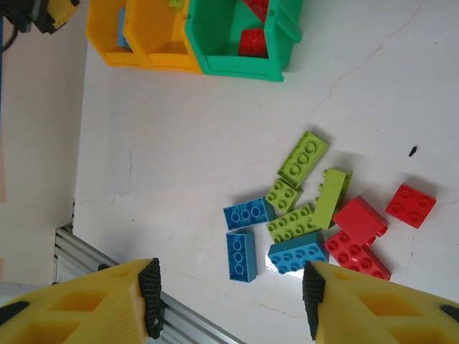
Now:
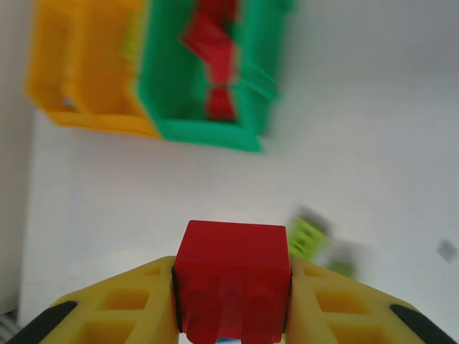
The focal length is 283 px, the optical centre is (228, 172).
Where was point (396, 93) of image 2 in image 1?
[394, 32]
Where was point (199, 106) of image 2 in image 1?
[234, 47]
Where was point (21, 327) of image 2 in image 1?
[77, 236]
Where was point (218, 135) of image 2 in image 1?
[249, 68]
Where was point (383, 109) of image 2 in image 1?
[382, 46]
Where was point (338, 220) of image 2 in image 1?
[340, 135]
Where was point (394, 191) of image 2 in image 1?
[383, 111]
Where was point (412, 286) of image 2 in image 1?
[389, 181]
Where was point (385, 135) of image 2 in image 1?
[382, 67]
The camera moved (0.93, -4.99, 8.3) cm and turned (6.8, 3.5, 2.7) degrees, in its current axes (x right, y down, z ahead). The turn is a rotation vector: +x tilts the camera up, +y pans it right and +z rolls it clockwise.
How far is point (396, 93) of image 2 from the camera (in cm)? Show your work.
Same point in image 1: (394, 32)
Lens distortion: small
With the camera's turn undone = (394, 32) rotated by (-6.8, -3.5, -2.7) degrees = (359, 69)
Disparity in x = 359 - 396 = -37 px
Pixels from centre = 359 - 228 = 131 px
Depth = (focal length * move right - pixels from centre * move ahead) / disparity = (283 * 0.93 - 131 * 8.3) / (-37) = (263.19 - 1087.3) / (-37) = -824.11 / (-37) = 22.3 cm
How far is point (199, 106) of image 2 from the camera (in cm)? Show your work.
Same point in image 1: (234, 47)
Lens distortion: small
With the camera's turn undone = (234, 47) rotated by (-6.8, -3.5, -2.7) degrees = (212, 85)
Disparity in y = 85 - 106 = -21 px
Pixels from centre = 85 - 172 = -87 px
Depth = (focal length * move down - pixels from centre * move ahead) / disparity = (283 * (-4.99) - (-87) * 8.3) / (-21) = (-1412.17 - (-722.1)) / (-21) = -690.07 / (-21) = 32.9 cm
